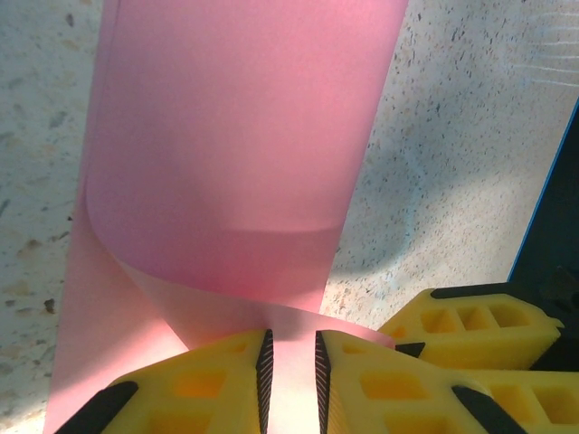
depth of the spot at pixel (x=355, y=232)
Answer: ~15.5cm.
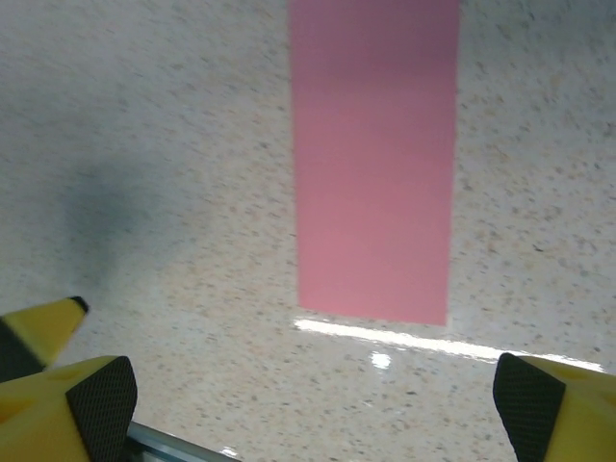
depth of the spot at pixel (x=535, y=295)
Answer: ~19.7cm.
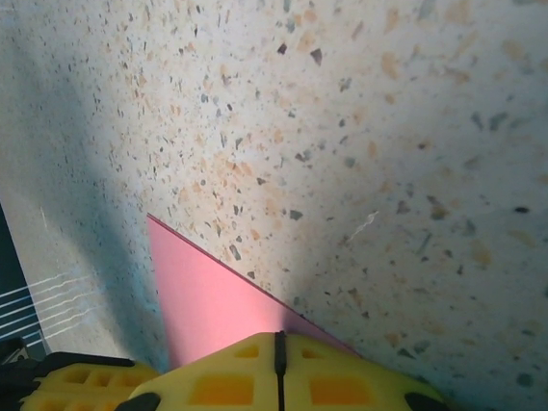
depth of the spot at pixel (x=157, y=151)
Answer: ~12.0cm.
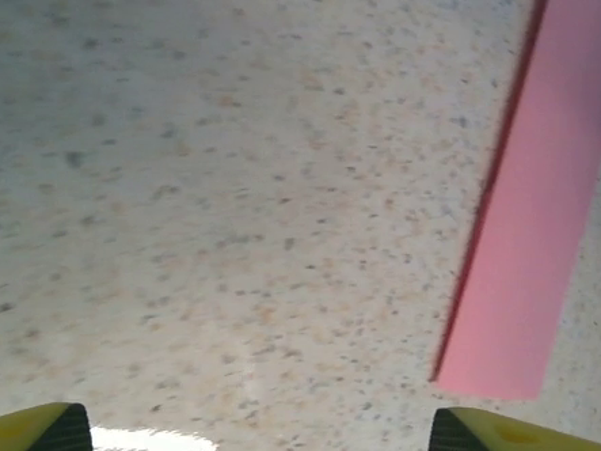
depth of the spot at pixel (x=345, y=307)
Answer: ~19.3cm.
